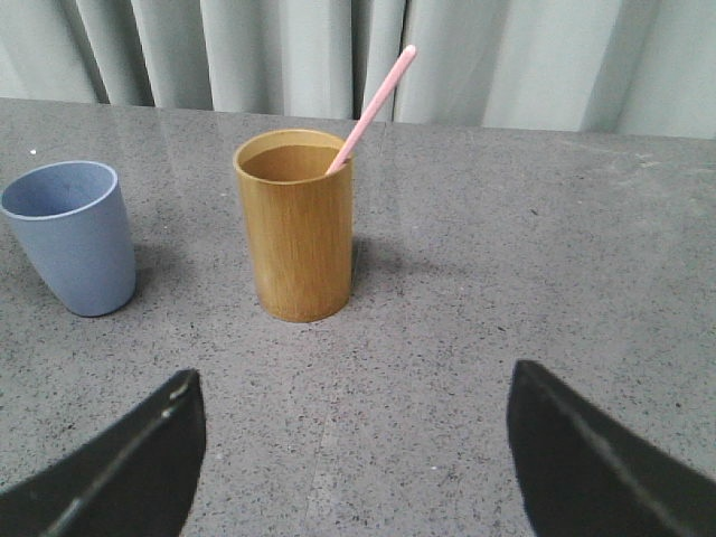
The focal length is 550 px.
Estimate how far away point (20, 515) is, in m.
0.065
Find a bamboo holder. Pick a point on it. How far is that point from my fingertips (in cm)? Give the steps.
Where the fingertips would meet: at (368, 406), depth ~ 11.7 cm
Bamboo holder: at (297, 224), depth ~ 36.9 cm
Ahead = object depth - fingertip depth = 36.9 - 11.7 = 25.2 cm
Right of the fingertips ~ -4.1 cm
Down from the fingertips ~ -5.3 cm
Straight-line distance = sqrt(ahead**2 + right**2 + down**2) = sqrt(25.2**2 + (-4.1)**2 + (-5.3)**2) = 26.1 cm
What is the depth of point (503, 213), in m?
0.558
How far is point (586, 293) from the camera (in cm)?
46.4
